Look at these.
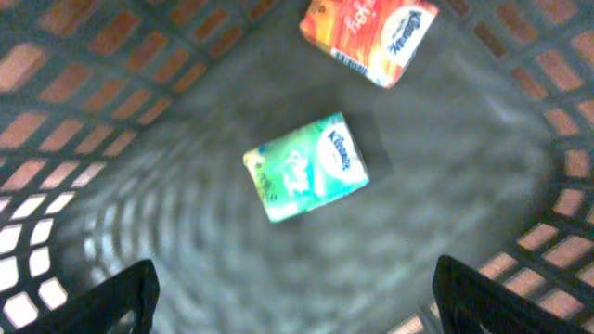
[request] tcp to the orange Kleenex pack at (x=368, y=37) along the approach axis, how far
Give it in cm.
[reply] 13.7
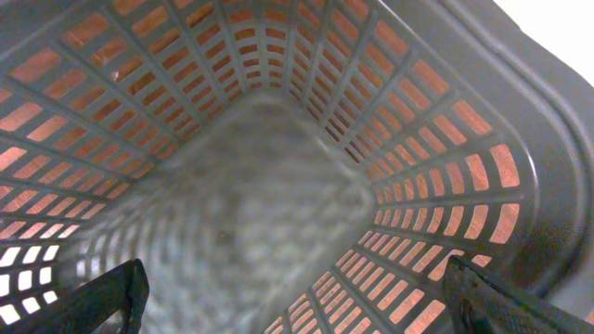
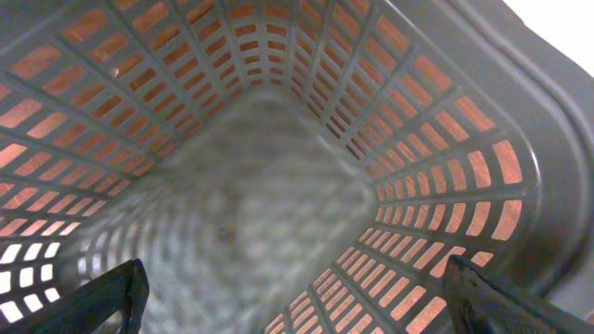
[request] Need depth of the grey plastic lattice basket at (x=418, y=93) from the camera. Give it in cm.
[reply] 20.6
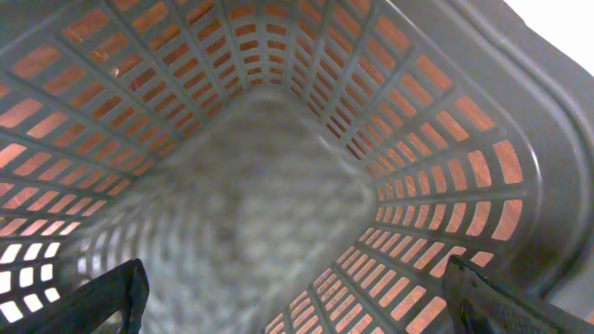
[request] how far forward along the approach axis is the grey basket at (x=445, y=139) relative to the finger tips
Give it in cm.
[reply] 13.2
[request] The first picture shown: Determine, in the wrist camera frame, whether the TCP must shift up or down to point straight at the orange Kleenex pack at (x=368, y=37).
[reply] up
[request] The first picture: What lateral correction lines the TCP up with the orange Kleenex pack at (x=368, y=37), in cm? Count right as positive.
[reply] 4.5
